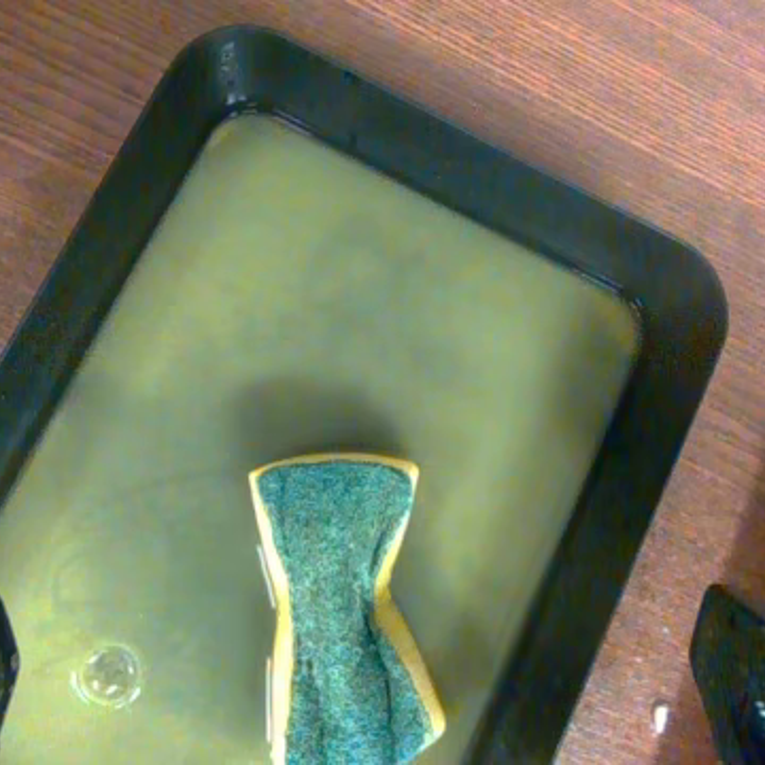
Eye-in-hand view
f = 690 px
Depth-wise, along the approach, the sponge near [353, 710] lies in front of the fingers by 65 millimeters.
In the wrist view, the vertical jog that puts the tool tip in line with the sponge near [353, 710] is 99 millimeters down.
